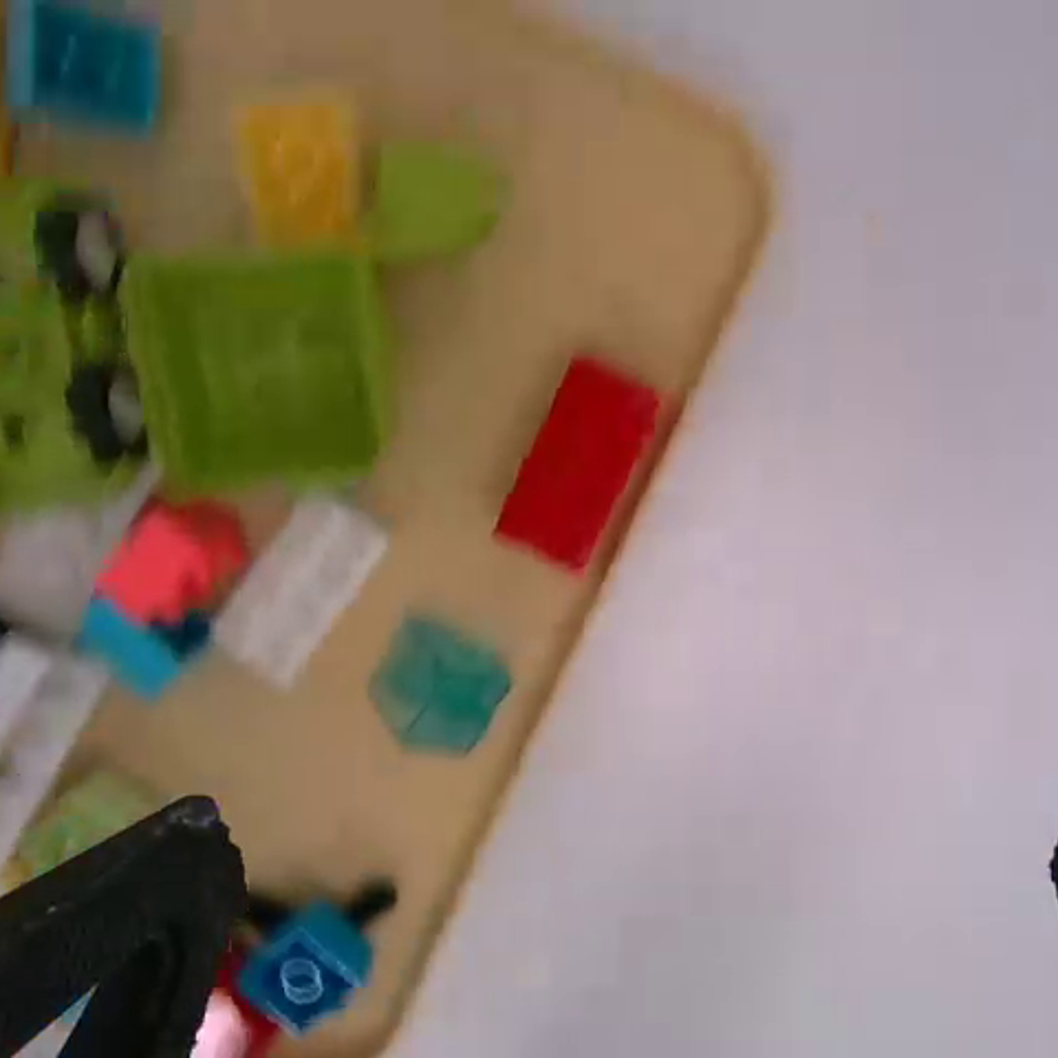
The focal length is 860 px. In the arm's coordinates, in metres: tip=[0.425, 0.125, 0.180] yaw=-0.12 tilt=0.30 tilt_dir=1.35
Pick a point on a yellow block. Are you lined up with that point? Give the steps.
Yellow block: pixel (298, 144)
Where the gripper would land: (621, 545)
Gap right in the image ~ -0.092 m
Gap up in the image ~ 0.123 m
Image right, in the arm's axes = (cos(yaw), sin(yaw)) = (cos(-0.12), sin(-0.12)) = (0.993, -0.120)
Image up, in the arm's axes = (-sin(yaw), cos(yaw)) = (0.120, 0.993)
Move = gap right * image right + gap up * image up = -0.092 * (0.993, -0.120) + 0.123 * (0.120, 0.993) = (-0.077, 0.133) m
New position = tip + move = (0.425, 0.125) + (-0.077, 0.133) = (0.348, 0.258) m
Distance to move = sqrt((-0.077)**2 + 0.133**2) = 0.154 m
Lined up (within 0.02 m)? 0.154 >= 0.02, so no
